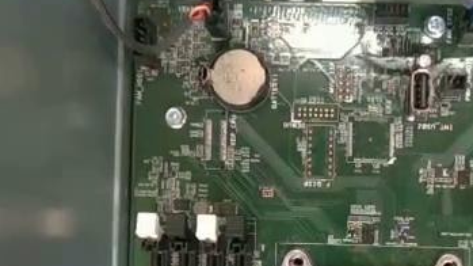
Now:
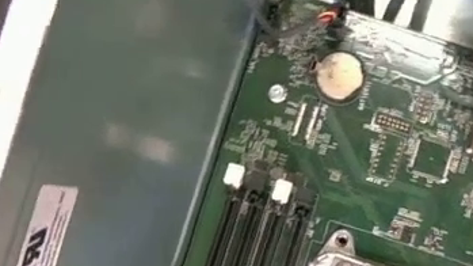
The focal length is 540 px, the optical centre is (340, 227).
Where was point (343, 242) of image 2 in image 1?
[299, 263]
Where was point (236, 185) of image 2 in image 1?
[154, 235]
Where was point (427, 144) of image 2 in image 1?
[361, 125]
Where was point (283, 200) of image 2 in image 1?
[212, 237]
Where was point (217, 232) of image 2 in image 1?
out of view
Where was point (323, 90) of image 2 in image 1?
[225, 99]
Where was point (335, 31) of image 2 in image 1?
[218, 28]
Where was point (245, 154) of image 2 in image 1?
[160, 196]
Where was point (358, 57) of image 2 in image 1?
[254, 50]
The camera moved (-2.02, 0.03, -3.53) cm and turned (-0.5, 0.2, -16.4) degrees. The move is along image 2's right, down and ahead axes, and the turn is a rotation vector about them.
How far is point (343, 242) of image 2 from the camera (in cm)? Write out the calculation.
Match in image 1: (299, 263)
Lens distortion: small
Without the rotation = (299, 263) rotated by (0.5, -0.2, 16.4) degrees = (289, 245)
Shift in x = 289 - 343 = -54 px
Pixels from centre = 289 - 340 = -51 px
Depth = (focal length * move right - pixels from centre * move ahead) / shift = (540 * (-2.02) - (-51) * (-3.53)) / (-54) = (-1090.8 - 180.03) / (-54) = -1270.83 / (-54) = 23.5 cm
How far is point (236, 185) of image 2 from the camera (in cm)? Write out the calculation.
Match in image 1: (154, 235)
Lens distortion: small
Without the rotation = (154, 235) rotated by (0.5, -0.2, 16.4) degrees = (158, 177)
Shift in x = 158 - 236 = -78 px
Pixels from centre = 158 - 340 = -182 px
Depth = (focal length * move right - pixels from centre * move ahead) / shift = (540 * (-2.02) - (-182) * (-3.53)) / (-78) = (-1090.8 - 642.46) / (-78) = -1733.26 / (-78) = 22.2 cm
